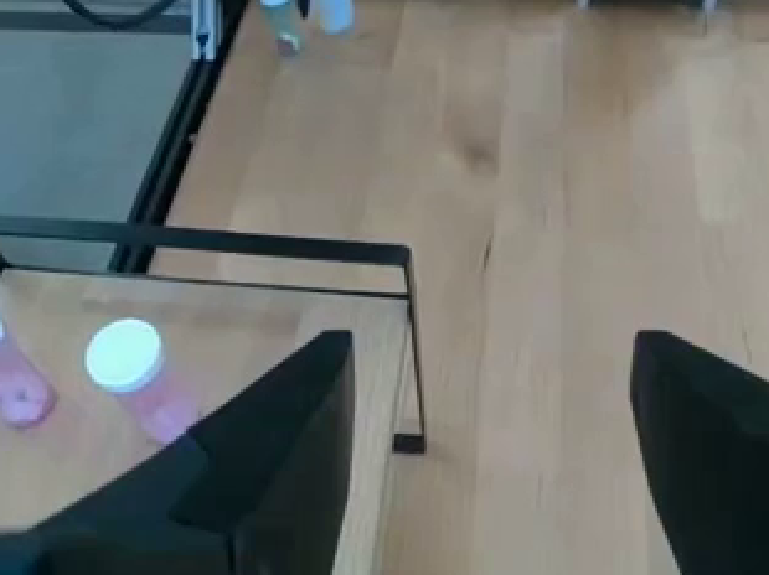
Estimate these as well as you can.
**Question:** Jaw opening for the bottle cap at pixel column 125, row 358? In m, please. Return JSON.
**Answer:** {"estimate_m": 0.028}

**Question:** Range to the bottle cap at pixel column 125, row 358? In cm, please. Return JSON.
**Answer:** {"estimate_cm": 28.3}

